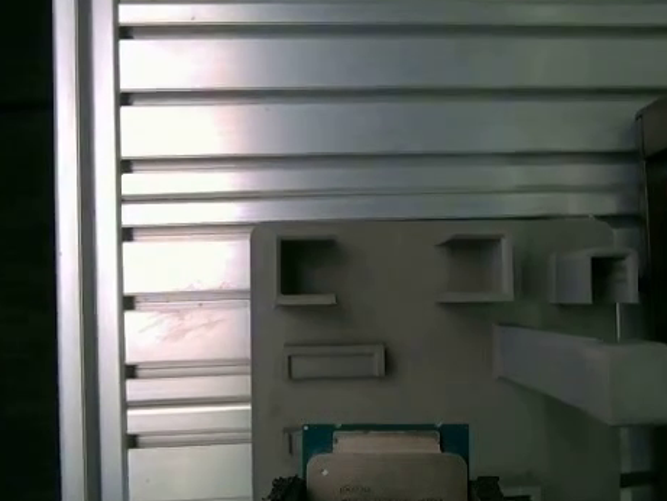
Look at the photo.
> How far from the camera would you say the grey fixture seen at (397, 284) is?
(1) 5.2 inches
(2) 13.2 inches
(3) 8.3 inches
(2)
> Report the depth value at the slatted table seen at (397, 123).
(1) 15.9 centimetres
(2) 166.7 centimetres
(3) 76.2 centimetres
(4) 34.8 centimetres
(4)
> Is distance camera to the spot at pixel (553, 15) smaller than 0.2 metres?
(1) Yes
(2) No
(2)
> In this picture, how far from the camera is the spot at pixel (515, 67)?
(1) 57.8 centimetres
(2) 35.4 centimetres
(2)
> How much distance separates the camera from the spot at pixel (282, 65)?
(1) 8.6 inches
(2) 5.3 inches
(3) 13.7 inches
(3)
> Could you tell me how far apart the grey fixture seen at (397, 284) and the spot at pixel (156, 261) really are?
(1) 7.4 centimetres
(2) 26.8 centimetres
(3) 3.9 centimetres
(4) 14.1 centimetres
(4)
